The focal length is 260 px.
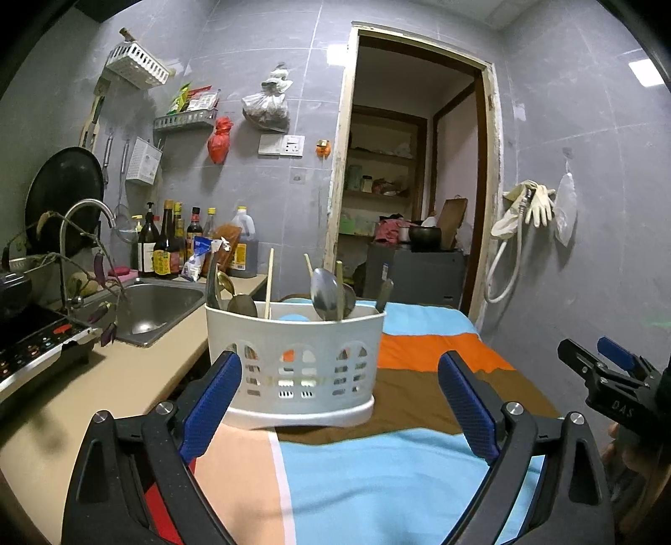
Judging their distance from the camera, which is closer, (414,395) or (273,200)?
(414,395)

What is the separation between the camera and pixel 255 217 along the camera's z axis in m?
0.916

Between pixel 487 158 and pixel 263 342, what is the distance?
49.46 inches

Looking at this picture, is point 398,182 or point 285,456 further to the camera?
point 398,182

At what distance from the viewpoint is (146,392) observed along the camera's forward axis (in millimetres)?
236

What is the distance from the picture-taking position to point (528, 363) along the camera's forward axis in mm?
804

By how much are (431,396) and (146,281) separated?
0.866 m

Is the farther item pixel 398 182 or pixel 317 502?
pixel 398 182

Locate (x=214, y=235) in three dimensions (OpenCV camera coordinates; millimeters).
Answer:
(-443, -172, 848)

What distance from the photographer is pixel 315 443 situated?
0.225m

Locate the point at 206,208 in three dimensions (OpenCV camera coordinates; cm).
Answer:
(-51.2, -29.1, 89.0)

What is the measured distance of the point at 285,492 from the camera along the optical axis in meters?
0.154

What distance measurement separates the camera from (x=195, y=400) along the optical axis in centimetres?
7.2

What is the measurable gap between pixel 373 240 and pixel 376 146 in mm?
890

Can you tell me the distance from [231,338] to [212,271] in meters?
0.071

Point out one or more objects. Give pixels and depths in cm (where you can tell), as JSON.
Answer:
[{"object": "large steel spoon", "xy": [326, 294], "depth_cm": 24.8}, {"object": "white caddy", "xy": [293, 365], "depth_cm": 22.8}, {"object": "counter", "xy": [105, 386]}, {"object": "gold spoon", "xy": [225, 284], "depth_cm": 25.5}, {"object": "sink", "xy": [159, 302], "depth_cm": 68.0}]

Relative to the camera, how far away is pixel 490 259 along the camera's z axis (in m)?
1.004

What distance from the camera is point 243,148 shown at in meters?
0.851
